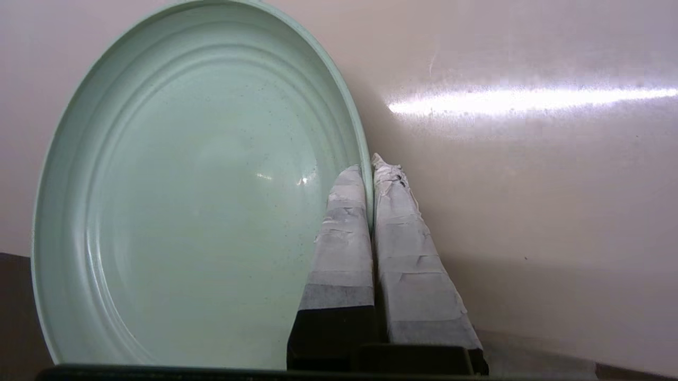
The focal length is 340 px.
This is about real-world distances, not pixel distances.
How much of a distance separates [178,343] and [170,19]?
0.516ft

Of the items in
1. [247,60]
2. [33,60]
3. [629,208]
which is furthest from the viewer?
[33,60]

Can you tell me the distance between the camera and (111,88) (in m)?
0.177

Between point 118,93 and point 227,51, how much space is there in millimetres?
66

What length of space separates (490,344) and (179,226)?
0.536ft

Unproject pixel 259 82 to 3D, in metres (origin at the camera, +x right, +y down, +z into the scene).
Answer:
(-0.038, -0.053, 0.164)

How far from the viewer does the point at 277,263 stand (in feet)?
0.531

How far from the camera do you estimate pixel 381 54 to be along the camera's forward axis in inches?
6.78

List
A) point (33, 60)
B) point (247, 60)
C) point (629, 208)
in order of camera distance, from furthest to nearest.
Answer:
point (33, 60)
point (247, 60)
point (629, 208)

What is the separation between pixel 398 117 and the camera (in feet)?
0.557

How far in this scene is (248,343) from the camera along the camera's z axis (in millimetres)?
159

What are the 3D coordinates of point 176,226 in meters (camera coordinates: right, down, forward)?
(-0.086, 0.018, 0.180)

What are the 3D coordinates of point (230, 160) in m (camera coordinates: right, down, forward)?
(-0.055, -0.016, 0.172)

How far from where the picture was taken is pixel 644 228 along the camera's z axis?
13.5 centimetres

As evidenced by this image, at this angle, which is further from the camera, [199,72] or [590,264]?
[199,72]

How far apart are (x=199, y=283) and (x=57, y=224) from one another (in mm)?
86

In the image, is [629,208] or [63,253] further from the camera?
[63,253]

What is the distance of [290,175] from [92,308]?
13.0cm

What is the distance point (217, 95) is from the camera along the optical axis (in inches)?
6.78

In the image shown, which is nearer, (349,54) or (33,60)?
(349,54)

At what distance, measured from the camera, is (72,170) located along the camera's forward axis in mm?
185

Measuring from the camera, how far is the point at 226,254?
0.562ft

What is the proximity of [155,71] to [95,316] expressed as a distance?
0.436ft
